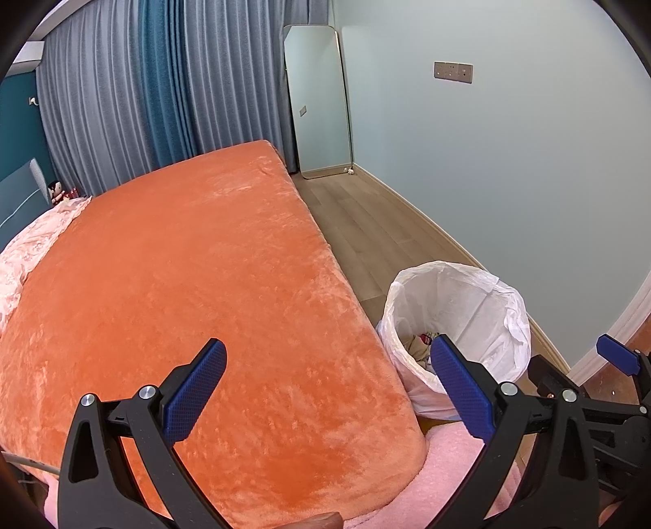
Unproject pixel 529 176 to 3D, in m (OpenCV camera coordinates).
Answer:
(0.763, -0.329, 0.668)

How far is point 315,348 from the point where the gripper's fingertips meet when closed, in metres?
0.230

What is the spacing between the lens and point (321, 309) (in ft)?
1.318

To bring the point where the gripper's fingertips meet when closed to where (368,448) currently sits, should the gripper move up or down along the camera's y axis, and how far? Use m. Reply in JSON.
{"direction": "down", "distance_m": 0.179}

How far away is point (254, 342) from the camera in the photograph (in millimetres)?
357

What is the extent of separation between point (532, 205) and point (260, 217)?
38.13 inches

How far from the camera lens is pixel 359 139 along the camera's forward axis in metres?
1.941

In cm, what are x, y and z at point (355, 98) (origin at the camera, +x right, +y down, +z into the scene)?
(24.0, -137.5, 173.8)

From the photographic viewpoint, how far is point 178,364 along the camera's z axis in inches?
12.83

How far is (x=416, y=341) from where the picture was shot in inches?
18.84

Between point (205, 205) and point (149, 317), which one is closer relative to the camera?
point (149, 317)

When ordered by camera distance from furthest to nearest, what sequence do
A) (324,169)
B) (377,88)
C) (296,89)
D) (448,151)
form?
(324,169) → (296,89) → (377,88) → (448,151)

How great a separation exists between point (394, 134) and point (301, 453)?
1689 mm

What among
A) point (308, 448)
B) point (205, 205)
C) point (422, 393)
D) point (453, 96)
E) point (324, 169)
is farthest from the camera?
point (324, 169)

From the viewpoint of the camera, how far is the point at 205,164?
1175 mm

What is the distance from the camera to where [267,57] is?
1422mm

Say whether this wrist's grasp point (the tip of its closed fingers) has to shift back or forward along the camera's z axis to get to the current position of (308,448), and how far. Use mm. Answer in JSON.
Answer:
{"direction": "forward", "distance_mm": 103}

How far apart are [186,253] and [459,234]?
47.97 inches

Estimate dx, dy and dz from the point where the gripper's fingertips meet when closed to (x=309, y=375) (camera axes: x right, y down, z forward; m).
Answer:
(-0.022, 0.113, 0.181)

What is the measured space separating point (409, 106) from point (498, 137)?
2.116 feet

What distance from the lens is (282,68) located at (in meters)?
1.548

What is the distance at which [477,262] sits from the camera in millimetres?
1077

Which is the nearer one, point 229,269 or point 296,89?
point 229,269

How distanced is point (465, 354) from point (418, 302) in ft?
0.571

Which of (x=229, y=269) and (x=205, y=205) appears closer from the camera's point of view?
(x=229, y=269)

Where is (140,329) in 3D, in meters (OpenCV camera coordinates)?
(-0.362, 0.127, 0.376)

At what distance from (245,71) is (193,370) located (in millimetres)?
2161
